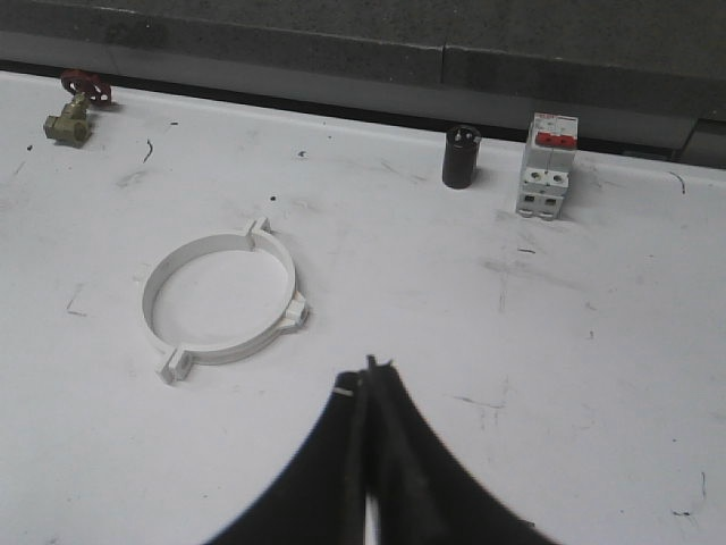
* **measured depth of point (261, 41) (inches):** 20.9
* **point (528, 454) ↔ point (604, 466) distance (inches):** 1.9
* **nearer to lens (point (521, 137) / point (710, 438)):** point (710, 438)
* **depth reading for point (528, 454) (inches):** 14.6
* **distance camera to point (604, 466) (inches):** 14.3
